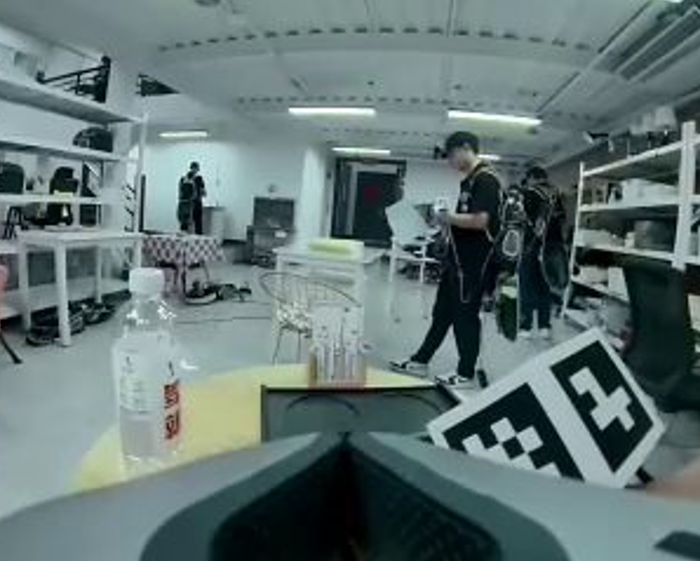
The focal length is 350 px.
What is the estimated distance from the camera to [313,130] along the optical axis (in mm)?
4850

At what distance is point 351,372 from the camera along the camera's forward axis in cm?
61.2

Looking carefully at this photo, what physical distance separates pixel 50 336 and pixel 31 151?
1.628m

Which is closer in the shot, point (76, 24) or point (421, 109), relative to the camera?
point (76, 24)

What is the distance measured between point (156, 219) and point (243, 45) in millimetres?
3189

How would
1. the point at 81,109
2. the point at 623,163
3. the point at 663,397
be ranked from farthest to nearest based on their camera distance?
1. the point at 623,163
2. the point at 81,109
3. the point at 663,397

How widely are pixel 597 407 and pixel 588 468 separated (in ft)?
0.087

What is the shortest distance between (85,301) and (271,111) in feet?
11.619

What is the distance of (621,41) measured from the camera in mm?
2338

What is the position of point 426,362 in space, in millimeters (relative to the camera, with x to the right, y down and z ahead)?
(568, 617, 2598)

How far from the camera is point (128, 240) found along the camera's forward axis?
256.1cm

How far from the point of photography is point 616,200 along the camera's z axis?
3.140 metres

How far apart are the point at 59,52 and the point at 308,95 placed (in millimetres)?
6317

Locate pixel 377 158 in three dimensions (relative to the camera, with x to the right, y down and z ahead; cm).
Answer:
(39.8, -179.0, 500.4)

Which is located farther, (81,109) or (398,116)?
(398,116)

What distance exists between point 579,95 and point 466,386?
3.796 meters

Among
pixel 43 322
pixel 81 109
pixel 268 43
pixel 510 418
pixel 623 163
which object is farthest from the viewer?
pixel 268 43

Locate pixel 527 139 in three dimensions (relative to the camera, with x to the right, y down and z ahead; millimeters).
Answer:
(2682, -2101, 4798)

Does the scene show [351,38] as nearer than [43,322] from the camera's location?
No

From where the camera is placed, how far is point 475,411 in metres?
0.151

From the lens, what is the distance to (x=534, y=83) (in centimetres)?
356.6

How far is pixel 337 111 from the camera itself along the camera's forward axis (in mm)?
4453

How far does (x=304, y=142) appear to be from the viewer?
4899 mm
